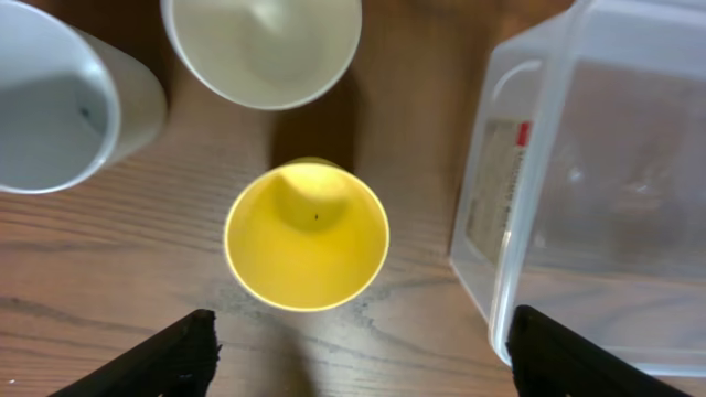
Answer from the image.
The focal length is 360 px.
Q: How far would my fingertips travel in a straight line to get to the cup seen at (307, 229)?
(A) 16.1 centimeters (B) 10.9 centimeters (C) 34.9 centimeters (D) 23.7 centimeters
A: A
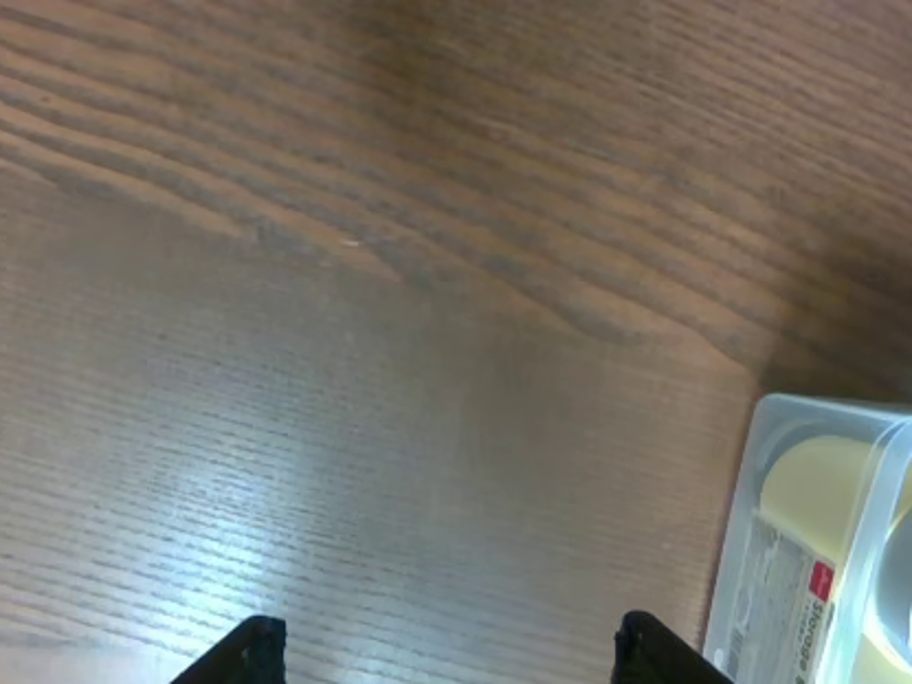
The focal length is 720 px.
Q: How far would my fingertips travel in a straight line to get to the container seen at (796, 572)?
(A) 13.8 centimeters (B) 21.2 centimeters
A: B
